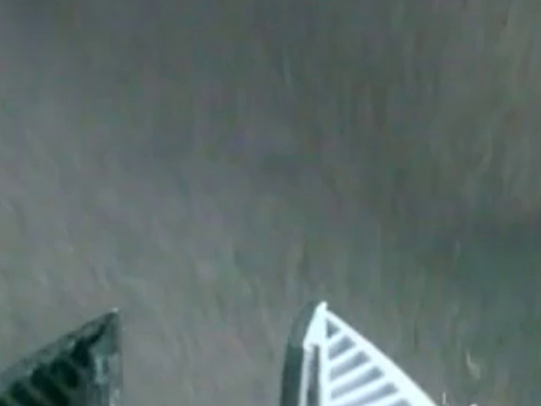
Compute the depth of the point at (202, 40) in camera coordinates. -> 207 millimeters
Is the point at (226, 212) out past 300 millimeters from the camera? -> no
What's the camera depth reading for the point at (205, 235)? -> 221 millimeters
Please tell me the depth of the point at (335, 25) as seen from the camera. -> 207 millimeters
